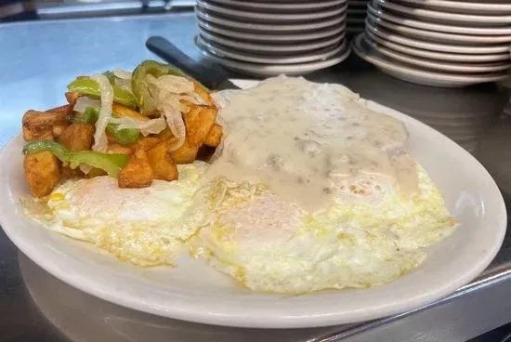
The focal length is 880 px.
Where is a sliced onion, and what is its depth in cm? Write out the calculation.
Pixel: (103, 113)
Endpoints: (100, 151), (105, 76)
Size in pixels = sqrt((105 - 100)**2 + (151 - 76)**2) = 75 px
Real size ~ 4.9 cm
Distance from the camera = focal length * real size / size in pixels = 880 * 4.9 / 75 = 57.5 cm
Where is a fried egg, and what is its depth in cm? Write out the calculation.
Pixel: (319, 236)
Endpoints: (194, 240), (452, 230)
Size in pixels = sqrt((452 - 194)**2 + (240 - 230)**2) = 258 px
Real size ~ 15.7 cm
Distance from the camera = focal length * real size / size in pixels = 880 * 15.7 / 258 = 53.6 cm
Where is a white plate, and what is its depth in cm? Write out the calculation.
Pixel: (278, 69)
Endpoints: (207, 58), (347, 58)
Size in pixels = 347 - 207 = 140 px
Real size ~ 12.6 cm
Distance from the camera = focal length * real size / size in pixels = 880 * 12.6 / 140 = 79.2 cm
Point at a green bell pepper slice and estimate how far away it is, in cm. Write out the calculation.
Pixel: (79, 156)
Endpoints: (25, 145), (124, 165)
Size in pixels = sqrt((124 - 25)**2 + (165 - 145)**2) = 101 px
Real size ~ 6.4 cm
Distance from the camera = focal length * real size / size in pixels = 880 * 6.4 / 101 = 55.8 cm
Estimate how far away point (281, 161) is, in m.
0.59
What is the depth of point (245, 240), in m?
0.53
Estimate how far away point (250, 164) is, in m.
0.60
